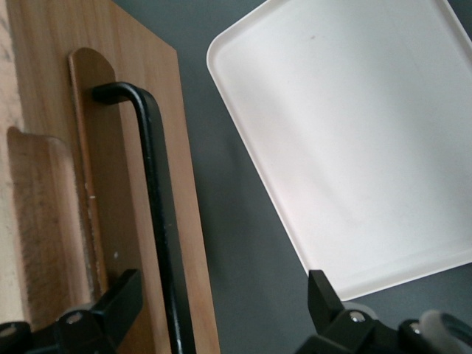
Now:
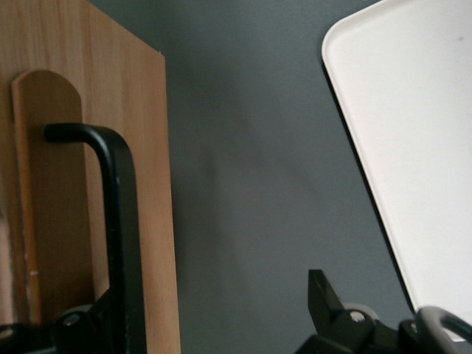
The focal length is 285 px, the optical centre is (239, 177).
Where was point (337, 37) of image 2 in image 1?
[220, 49]
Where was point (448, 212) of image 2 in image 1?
[326, 186]
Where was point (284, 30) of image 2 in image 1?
[180, 50]
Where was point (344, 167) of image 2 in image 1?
[239, 157]
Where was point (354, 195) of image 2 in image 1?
[250, 181]
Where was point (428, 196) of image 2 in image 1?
[309, 175]
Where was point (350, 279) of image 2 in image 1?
[257, 256]
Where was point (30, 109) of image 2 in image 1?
moved
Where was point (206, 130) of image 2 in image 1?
hidden
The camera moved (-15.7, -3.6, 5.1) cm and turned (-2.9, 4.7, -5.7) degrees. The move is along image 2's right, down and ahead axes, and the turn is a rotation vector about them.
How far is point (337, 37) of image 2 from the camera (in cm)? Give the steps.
Match in image 1: (220, 49)
Lens distortion: small
Corrected for the turn = (220, 49) rotated by (2.9, -4.7, 5.7) degrees = (210, 28)
Parallax in x = 210 - 337 = -127 px
Pixels from centre = 210 - 239 = -29 px
Depth = (focal length * move right - pixels from centre * move ahead) / parallax = (285 * (-15.7) - (-29) * 5.1) / (-127) = (-4474.5 - (-147.9)) / (-127) = -4326.6 / (-127) = 34.1 cm
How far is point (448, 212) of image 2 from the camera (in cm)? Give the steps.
Match in image 1: (326, 186)
Lens distortion: small
Corrected for the turn = (326, 186) rotated by (2.9, -4.7, 5.7) degrees = (300, 179)
Parallax in x = 300 - 448 = -148 px
Pixels from centre = 300 - 239 = 61 px
Depth = (focal length * move right - pixels from centre * move ahead) / parallax = (285 * (-15.7) - 61 * 5.1) / (-148) = (-4474.5 - 311.1) / (-148) = -4785.6 / (-148) = 32.3 cm
